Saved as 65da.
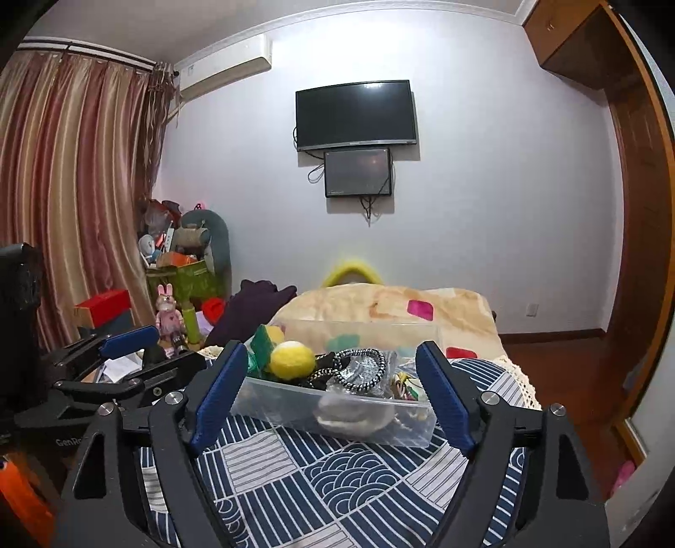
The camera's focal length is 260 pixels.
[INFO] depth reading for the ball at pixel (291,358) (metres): 0.26
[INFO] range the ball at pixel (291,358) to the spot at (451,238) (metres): 1.47
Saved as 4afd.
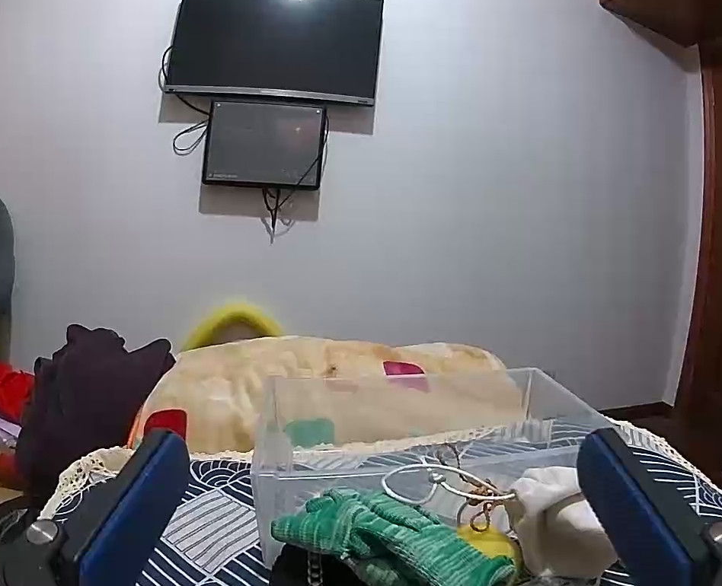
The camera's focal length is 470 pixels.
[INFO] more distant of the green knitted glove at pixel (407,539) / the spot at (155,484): green knitted glove at pixel (407,539)
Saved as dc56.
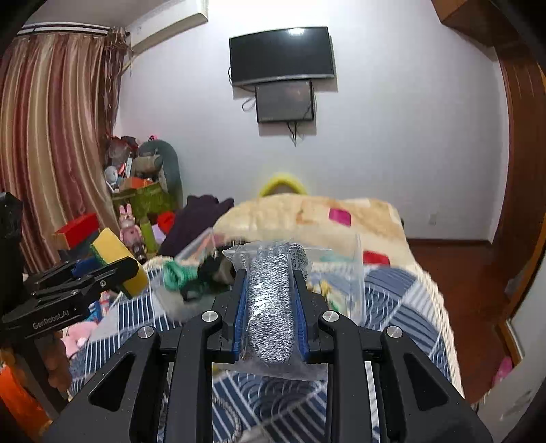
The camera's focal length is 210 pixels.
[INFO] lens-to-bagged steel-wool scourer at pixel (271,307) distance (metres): 0.10
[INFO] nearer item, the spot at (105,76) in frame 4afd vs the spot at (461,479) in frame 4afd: spot at (461,479) in frame 4afd
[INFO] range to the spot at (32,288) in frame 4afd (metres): 1.44
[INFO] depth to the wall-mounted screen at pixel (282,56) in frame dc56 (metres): 1.11
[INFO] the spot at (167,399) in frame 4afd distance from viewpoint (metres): 0.71
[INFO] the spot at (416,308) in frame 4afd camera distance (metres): 1.77
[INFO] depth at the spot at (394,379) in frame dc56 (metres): 0.05
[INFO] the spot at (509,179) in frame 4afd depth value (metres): 1.76
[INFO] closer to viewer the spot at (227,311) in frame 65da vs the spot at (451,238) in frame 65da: spot at (227,311) in frame 65da
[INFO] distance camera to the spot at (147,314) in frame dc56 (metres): 0.29
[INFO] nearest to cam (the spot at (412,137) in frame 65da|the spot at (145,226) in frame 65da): spot at (412,137) in frame 65da
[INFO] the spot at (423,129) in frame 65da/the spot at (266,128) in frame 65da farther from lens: spot at (266,128) in frame 65da
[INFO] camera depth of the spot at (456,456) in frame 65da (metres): 0.19
